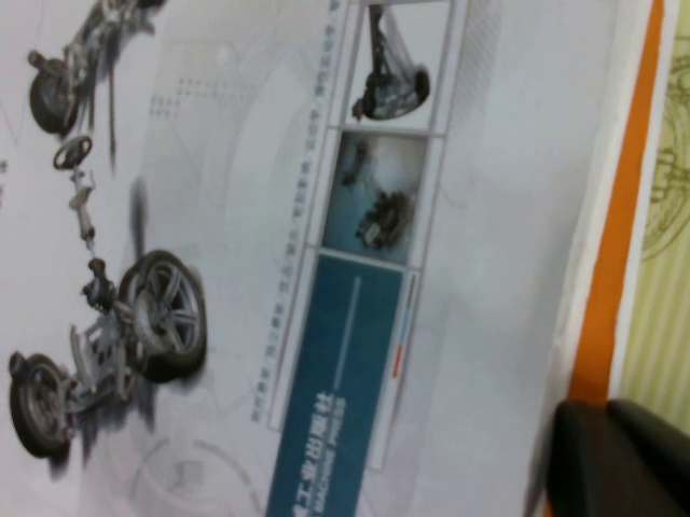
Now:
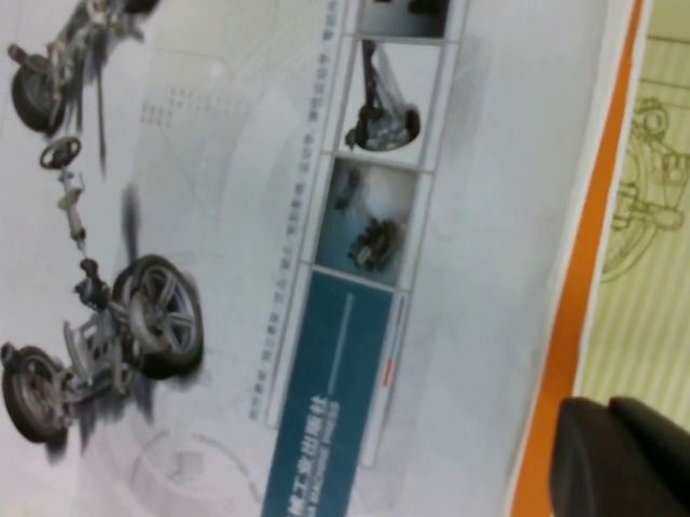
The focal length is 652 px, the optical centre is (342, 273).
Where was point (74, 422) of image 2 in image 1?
[77, 434]
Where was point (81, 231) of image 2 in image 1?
[90, 230]
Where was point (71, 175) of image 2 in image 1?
[82, 173]
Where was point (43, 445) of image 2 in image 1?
[46, 459]
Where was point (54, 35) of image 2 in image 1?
[71, 37]
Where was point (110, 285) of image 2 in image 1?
[117, 285]
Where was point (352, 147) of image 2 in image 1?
[359, 118]
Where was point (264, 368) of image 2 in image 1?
[268, 365]
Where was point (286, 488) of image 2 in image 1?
[289, 497]
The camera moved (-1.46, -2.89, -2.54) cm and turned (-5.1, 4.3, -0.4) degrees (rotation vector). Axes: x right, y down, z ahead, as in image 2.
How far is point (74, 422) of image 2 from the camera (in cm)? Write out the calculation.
Match in image 1: (77, 434)
Lens distortion: small
Without the rotation = (77, 434) rotated by (5.1, -4.3, 0.4) degrees = (23, 376)
Parallax in x = 23 - 74 = -51 px
Pixels from centre = 23 - 342 = -319 px
Depth = (focal length * move right - pixels from centre * move ahead) / parallax = (652 * (-1.46) - (-319) * (-2.54)) / (-51) = (-951.92 - 810.26) / (-51) = -1762.18 / (-51) = 34.6 cm
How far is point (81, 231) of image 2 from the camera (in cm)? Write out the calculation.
Match in image 1: (90, 230)
Lens distortion: small
Without the rotation = (90, 230) rotated by (5.1, -4.3, 0.4) degrees = (30, 167)
Parallax in y = 167 - 231 = -64 px
Pixels from centre = 167 - 273 = -106 px
Depth = (focal length * move down - pixels from centre * move ahead) / parallax = (652 * (-2.89) - (-106) * (-2.54)) / (-64) = (-1884.28 - 269.24) / (-64) = -2153.52 / (-64) = 33.6 cm
